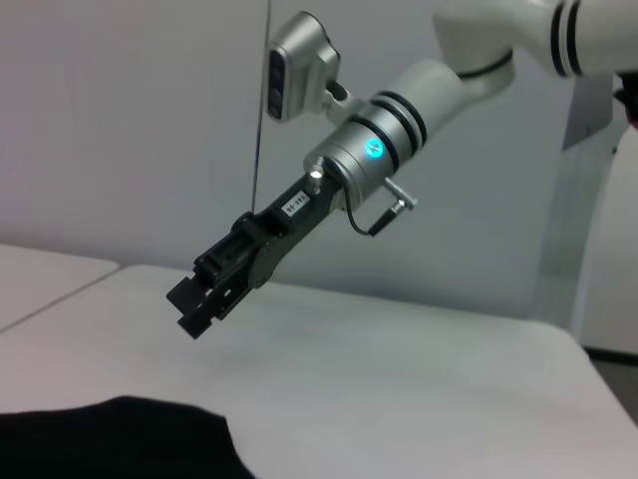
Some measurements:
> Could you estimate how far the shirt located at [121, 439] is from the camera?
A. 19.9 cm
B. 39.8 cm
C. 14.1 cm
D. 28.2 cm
B.
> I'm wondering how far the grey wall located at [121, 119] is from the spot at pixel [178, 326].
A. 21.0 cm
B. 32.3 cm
B.
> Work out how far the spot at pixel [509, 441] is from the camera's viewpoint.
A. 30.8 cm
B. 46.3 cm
B.
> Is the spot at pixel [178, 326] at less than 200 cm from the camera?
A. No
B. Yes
B.
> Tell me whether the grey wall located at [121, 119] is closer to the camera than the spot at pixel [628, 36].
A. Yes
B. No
B.
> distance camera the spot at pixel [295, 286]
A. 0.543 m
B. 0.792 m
B.
